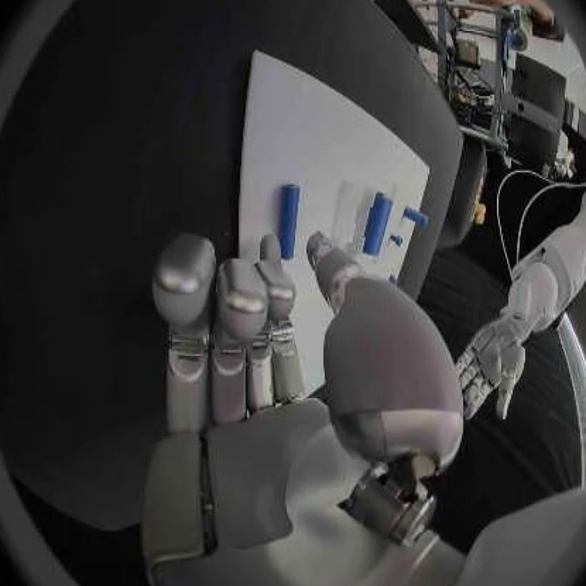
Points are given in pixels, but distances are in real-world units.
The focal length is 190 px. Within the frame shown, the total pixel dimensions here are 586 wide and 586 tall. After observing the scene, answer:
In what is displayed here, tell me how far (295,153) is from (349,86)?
82 mm

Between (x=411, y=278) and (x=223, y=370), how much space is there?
614 millimetres

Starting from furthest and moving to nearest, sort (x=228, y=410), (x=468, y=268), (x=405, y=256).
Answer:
(x=468, y=268), (x=405, y=256), (x=228, y=410)

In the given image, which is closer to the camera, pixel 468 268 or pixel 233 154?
pixel 233 154

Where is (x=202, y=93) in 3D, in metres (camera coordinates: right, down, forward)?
(-0.057, -0.097, 0.084)

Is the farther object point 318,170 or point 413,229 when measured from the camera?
point 413,229

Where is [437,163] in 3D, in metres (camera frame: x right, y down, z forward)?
(0.329, -0.241, 0.318)

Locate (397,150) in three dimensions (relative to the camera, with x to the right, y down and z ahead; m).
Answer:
(0.142, -0.158, 0.208)

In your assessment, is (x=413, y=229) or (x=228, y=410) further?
(x=413, y=229)

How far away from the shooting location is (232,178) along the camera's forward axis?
0.123m

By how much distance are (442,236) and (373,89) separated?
143.0cm

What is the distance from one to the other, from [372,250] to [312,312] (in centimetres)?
9.7

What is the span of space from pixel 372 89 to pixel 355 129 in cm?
4.8

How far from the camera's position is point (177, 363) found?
7.6 centimetres

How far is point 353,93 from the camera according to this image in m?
0.138

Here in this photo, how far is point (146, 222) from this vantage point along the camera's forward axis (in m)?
0.100

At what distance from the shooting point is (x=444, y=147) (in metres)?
0.314

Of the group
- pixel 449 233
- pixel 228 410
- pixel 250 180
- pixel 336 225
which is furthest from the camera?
pixel 449 233

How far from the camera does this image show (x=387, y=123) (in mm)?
180

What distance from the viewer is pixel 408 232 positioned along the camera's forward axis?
1.110 ft

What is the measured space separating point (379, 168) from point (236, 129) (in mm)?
177

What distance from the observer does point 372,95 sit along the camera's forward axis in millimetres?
149

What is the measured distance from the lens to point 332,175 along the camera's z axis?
0.167m
